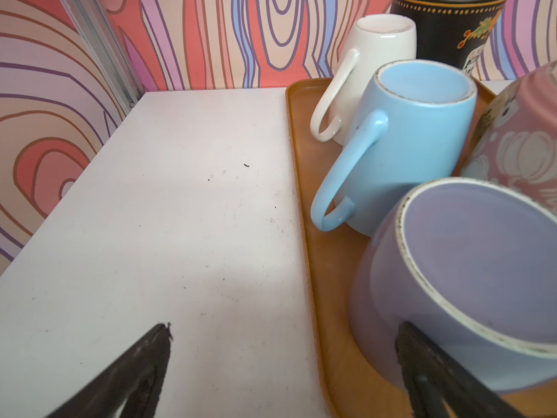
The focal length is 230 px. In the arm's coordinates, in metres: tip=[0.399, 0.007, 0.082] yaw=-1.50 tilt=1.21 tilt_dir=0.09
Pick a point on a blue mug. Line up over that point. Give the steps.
Blue mug: at (414, 112)
Going straight down, the gripper lands at: (285, 374)
Error right in the picture ≈ 0.075 m
Error up in the picture ≈ 0.096 m
Picture right, in the arm's axes = (cos(yaw), sin(yaw)) = (cos(-1.50), sin(-1.50)) = (0.071, -0.997)
Picture up, in the arm's axes = (-sin(yaw), cos(yaw)) = (0.997, 0.071)
Move = error right × picture right + error up × picture up = 0.075 × (0.071, -0.997) + 0.096 × (0.997, 0.071) = (0.101, -0.068) m
Target = tip + move = (0.399, 0.007) + (0.101, -0.068) = (0.500, -0.061) m
Distance to move = √(0.101² + (-0.068)²) = 0.122 m
Lined up to begin with (within 0.02 m)? 0.122 ≥ 0.02, so no
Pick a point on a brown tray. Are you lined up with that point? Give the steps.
Brown tray: at (358, 395)
Going straight down, the gripper lands at: (285, 374)
Error right in the picture ≈ 0.042 m
Error up in the picture ≈ -0.010 m
Picture right, in the arm's axes = (cos(yaw), sin(yaw)) = (cos(-1.50), sin(-1.50)) = (0.071, -0.997)
Picture up, in the arm's axes = (-sin(yaw), cos(yaw)) = (0.997, 0.071)
Move = error right × picture right + error up × picture up = 0.042 × (0.071, -0.997) + (-0.010) × (0.997, 0.071) = (-0.007, -0.043) m
Target = tip + move = (0.399, 0.007) + (-0.007, -0.043) = (0.392, -0.036) m
Distance to move = √((-0.007)² + (-0.043)²) = 0.044 m
Lined up (within 0.02 m)? 0.044 ≥ 0.02, so no
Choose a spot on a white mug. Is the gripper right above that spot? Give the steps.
White mug: at (382, 41)
Going straight down, the gripper lands at: (285, 374)
Error right in the picture ≈ 0.089 m
Error up in the picture ≈ 0.205 m
Picture right, in the arm's axes = (cos(yaw), sin(yaw)) = (cos(-1.50), sin(-1.50)) = (0.071, -0.997)
Picture up, in the arm's axes = (-sin(yaw), cos(yaw)) = (0.997, 0.071)
Move = error right × picture right + error up × picture up = 0.089 × (0.071, -0.997) + 0.205 × (0.997, 0.071) = (0.211, -0.074) m
Target = tip + move = (0.399, 0.007) + (0.211, -0.074) = (0.610, -0.067) m
Distance to move = √(0.211² + (-0.074)²) = 0.224 m
Lined up (within 0.02 m)? 0.224 ≥ 0.02, so no
